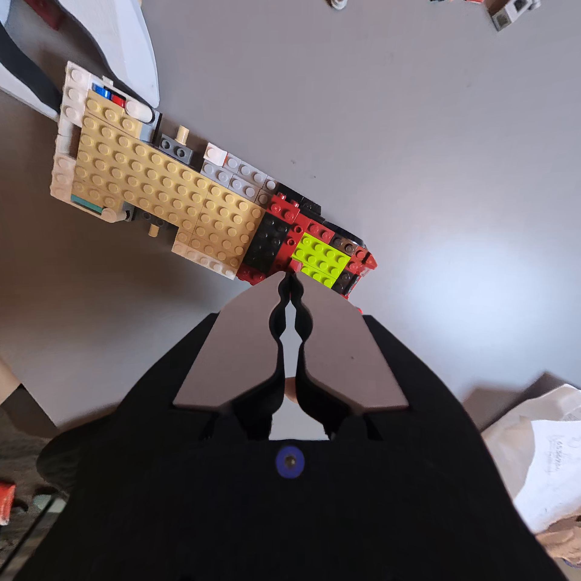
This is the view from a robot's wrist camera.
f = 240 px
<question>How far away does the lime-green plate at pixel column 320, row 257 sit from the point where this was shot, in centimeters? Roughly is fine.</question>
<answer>Roughly 15 cm from the viewpoint.</answer>
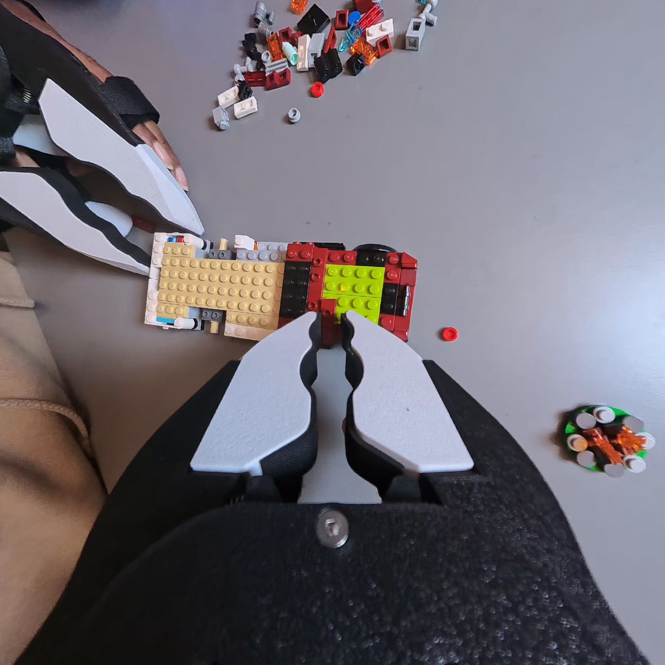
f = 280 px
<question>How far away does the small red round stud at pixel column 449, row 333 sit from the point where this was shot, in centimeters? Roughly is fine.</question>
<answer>Roughly 16 cm from the viewpoint.</answer>
